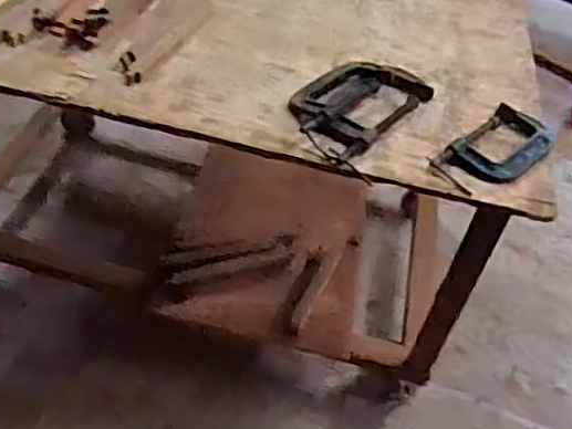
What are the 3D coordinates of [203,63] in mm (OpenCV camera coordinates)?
(-153, -278, 1173)

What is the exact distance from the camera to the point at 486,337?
5.679 ft

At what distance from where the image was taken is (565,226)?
2.174 meters

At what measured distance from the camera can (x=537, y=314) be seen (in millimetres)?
1781

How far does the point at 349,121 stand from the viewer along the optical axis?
105.6cm

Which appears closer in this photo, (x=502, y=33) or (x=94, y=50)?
(x=94, y=50)

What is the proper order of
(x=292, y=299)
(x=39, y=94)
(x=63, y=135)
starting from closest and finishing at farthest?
(x=39, y=94) → (x=292, y=299) → (x=63, y=135)

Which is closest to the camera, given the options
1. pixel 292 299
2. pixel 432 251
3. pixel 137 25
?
pixel 137 25

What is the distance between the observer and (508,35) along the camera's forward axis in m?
1.352

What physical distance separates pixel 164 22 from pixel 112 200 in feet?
2.399

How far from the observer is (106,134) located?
214.0 centimetres

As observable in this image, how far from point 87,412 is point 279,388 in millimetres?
447

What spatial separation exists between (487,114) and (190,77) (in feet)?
1.714

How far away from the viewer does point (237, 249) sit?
1.565 metres

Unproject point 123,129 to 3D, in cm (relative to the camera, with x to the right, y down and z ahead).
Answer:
(-55.1, -28.7, 214.9)

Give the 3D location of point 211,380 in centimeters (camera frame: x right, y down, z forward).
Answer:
(-18.0, 39.9, 158.0)

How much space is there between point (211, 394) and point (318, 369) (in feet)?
0.860

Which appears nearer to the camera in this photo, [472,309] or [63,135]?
[472,309]

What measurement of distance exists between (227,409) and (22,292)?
0.630m

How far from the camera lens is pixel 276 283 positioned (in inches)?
60.52

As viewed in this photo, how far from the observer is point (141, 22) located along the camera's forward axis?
1.236m

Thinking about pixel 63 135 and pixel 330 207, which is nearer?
pixel 330 207

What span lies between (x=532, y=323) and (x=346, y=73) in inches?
38.35
